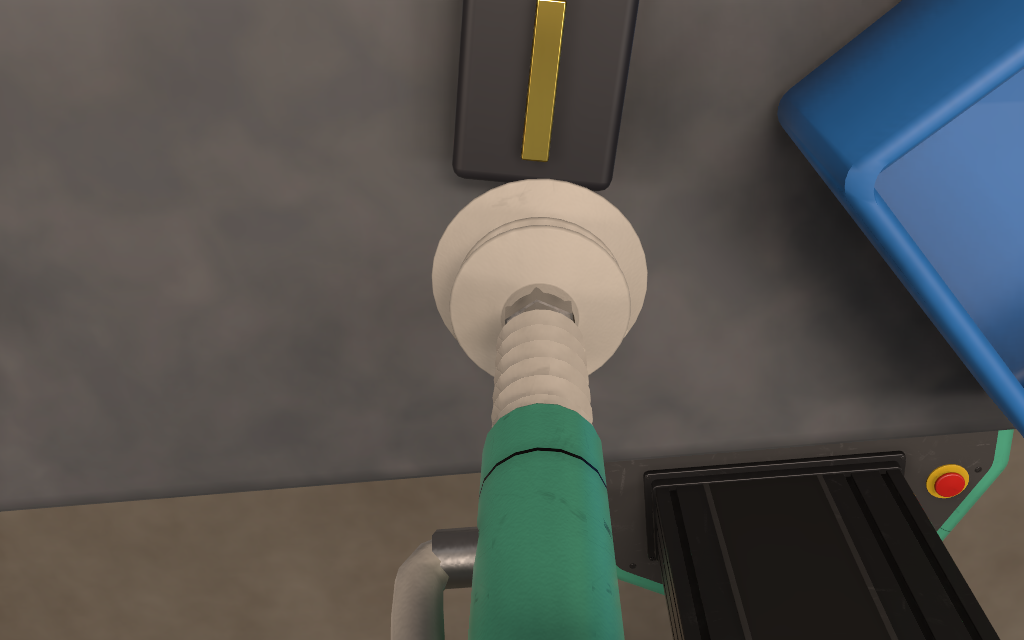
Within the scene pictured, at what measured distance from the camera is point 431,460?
1.410 ft

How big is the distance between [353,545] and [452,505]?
178mm

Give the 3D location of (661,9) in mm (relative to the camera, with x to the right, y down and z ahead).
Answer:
(55, -114, 334)

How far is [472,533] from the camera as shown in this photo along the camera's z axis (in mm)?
116

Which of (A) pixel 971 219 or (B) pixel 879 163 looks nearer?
(B) pixel 879 163

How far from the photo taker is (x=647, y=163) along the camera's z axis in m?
0.36

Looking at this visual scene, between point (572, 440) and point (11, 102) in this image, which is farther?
point (11, 102)

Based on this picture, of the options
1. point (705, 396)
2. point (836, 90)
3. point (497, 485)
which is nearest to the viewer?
point (497, 485)

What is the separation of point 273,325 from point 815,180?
0.23 m

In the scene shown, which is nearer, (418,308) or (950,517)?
(418,308)

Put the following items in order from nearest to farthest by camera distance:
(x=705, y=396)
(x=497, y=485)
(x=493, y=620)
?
(x=493, y=620)
(x=497, y=485)
(x=705, y=396)

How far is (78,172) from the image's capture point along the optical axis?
1.200 ft

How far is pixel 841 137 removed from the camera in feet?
0.94

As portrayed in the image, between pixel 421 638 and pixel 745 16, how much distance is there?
290 millimetres

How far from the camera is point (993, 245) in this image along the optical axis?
1.209 feet

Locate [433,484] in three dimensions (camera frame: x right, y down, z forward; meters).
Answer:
(-0.118, 0.248, 1.374)

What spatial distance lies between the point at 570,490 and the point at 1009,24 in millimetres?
226

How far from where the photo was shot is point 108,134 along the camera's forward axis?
0.36m

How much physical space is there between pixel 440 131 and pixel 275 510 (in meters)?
1.16

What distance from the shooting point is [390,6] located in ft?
1.10

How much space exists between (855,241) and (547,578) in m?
0.31

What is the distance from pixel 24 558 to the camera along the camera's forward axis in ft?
4.77

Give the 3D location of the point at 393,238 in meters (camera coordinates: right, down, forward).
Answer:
(-0.049, -0.034, 0.377)
